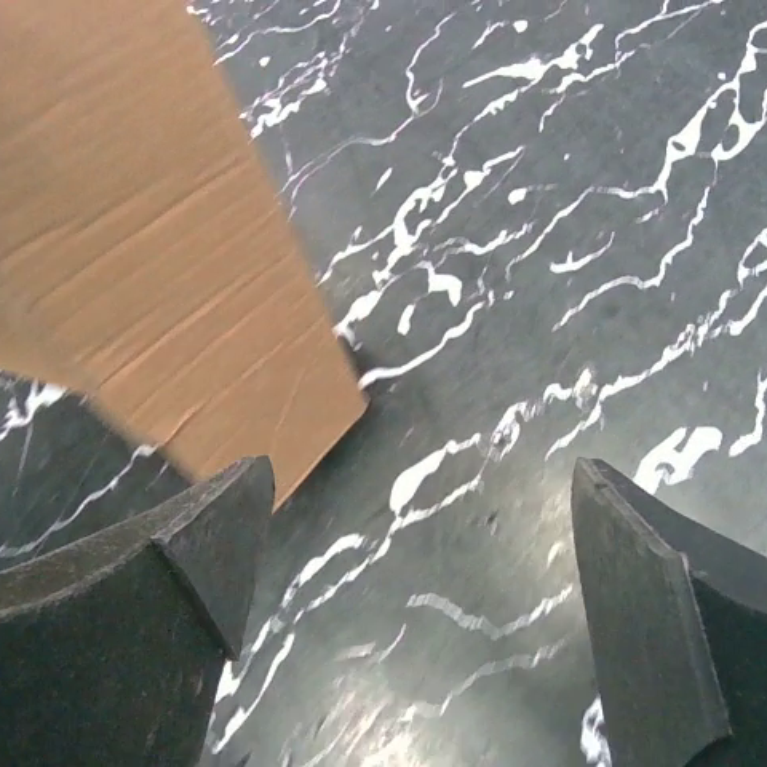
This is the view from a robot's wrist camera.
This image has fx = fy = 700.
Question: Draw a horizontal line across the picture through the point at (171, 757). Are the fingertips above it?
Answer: yes

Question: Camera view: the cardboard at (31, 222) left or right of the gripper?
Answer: left

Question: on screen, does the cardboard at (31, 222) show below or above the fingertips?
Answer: above

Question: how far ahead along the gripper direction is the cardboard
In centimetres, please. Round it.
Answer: 2 cm

